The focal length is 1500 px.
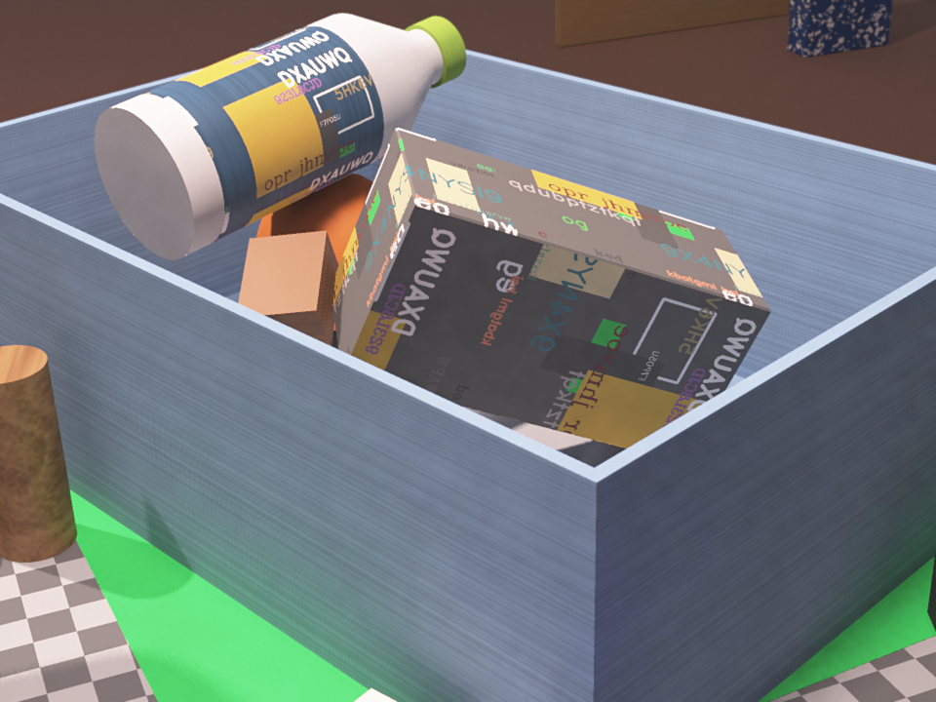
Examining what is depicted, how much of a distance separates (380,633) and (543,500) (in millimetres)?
106

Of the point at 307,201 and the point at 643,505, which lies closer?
the point at 643,505

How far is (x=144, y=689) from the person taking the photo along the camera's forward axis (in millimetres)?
495

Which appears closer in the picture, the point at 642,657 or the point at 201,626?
the point at 642,657

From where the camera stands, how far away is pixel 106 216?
69.7cm

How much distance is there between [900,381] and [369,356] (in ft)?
0.592

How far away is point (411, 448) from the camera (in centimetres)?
42.7

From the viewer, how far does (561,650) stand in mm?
410

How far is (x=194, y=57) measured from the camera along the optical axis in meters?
3.449

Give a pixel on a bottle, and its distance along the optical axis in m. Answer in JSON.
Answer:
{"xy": [266, 127], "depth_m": 0.597}

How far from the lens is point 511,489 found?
1.317ft

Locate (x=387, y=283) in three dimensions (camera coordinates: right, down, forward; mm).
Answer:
(-28, -23, 515)

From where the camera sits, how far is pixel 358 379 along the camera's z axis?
435 mm

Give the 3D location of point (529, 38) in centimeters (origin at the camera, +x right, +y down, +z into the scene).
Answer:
(14.5, -73.2, 351.5)

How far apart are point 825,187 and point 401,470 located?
256 millimetres

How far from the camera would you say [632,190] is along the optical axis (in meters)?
0.680

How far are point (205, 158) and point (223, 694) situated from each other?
0.208 metres

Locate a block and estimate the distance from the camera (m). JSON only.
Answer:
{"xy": [292, 282], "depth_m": 0.557}

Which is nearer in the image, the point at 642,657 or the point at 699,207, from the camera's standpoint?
the point at 642,657
